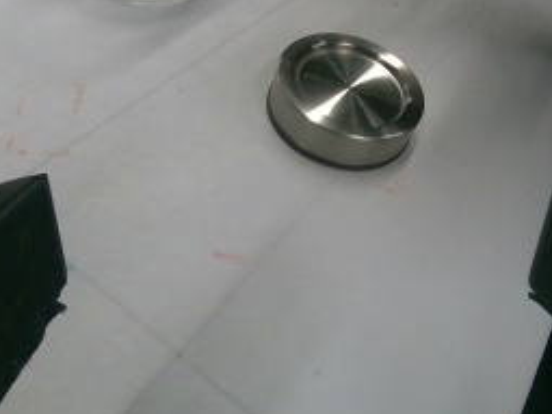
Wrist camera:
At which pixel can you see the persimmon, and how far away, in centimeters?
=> No persimmon in this image
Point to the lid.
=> (345,98)
